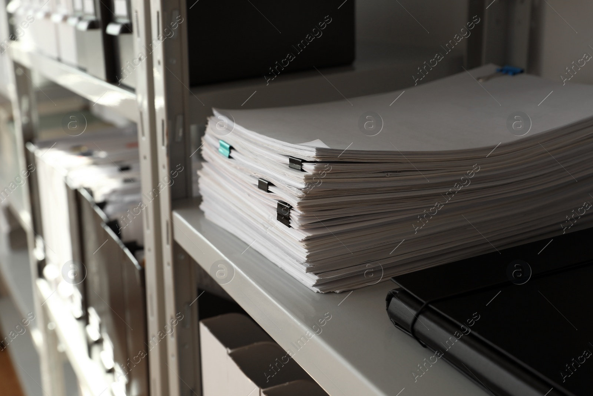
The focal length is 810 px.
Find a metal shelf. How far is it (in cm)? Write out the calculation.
Position in the image: (79, 81)
Edges: (9, 49), (138, 111)
Size in the image = sqrt((138 - 9)^2 + (111 - 49)^2) = 143 px
Real size: about 30.0 cm
Depth = focal length * real size / size in the image = 810 * 30.0 / 143 = 169.9 cm
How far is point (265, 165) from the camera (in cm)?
118.6
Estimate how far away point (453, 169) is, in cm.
115.0
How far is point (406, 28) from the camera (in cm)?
176.3
